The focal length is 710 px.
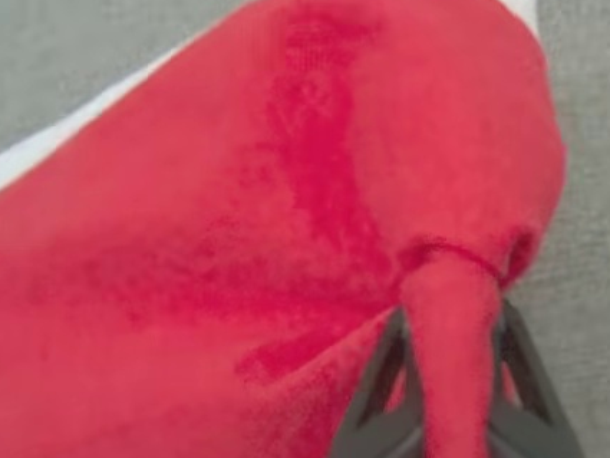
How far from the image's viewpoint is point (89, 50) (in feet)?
0.832

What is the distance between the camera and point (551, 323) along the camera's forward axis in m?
0.149

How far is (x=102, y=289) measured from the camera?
0.163m

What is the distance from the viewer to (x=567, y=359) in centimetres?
14.4

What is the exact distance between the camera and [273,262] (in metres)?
0.145

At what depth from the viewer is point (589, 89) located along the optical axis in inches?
6.82
